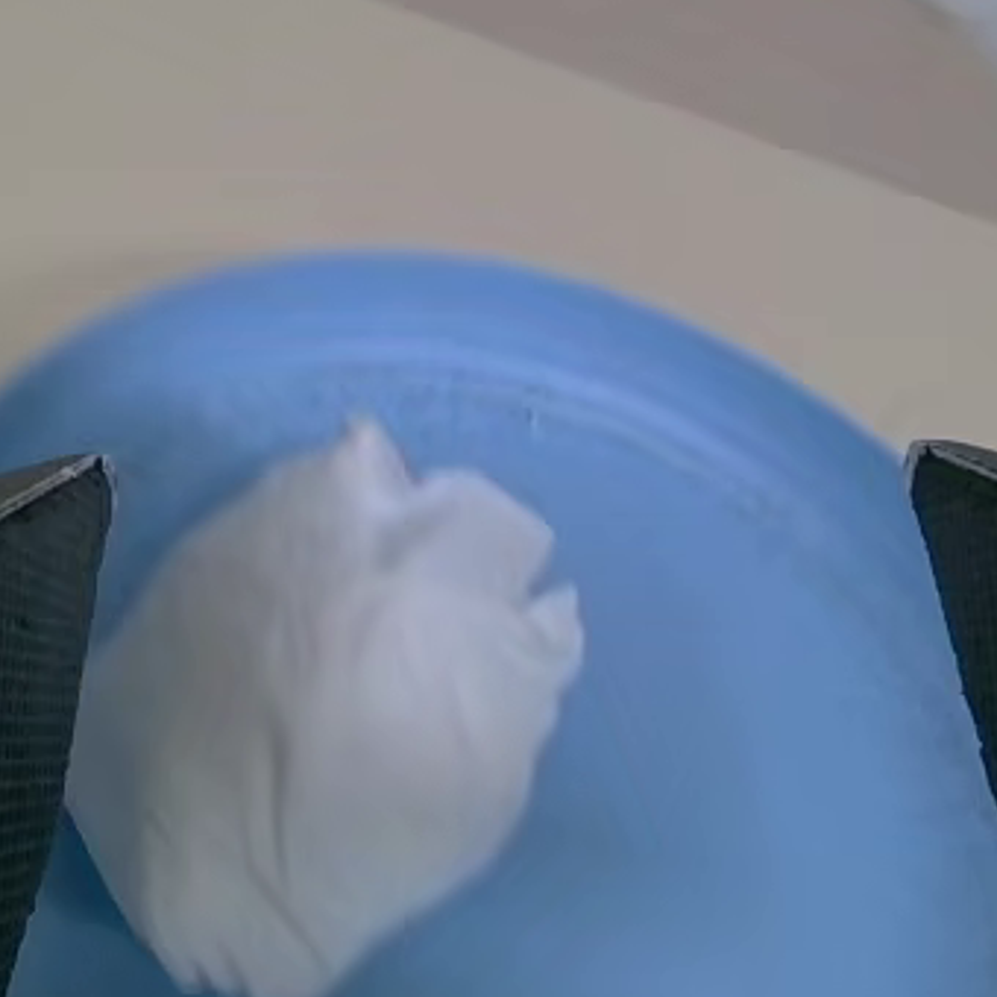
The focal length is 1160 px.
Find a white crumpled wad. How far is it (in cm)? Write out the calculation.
Pixel: (332, 737)
Edge pixels: (182, 537), (466, 881)
Span in the image = sqrt((466 - 182)^2 + (881 - 537)^2) = 446 px
True span: about 6.6 cm
Depth = focal length * true span / span in the image = 1160 * 6.6 / 446 = 17.2 cm
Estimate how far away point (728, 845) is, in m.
0.173
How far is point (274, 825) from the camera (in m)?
0.148
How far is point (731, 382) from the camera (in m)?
0.236
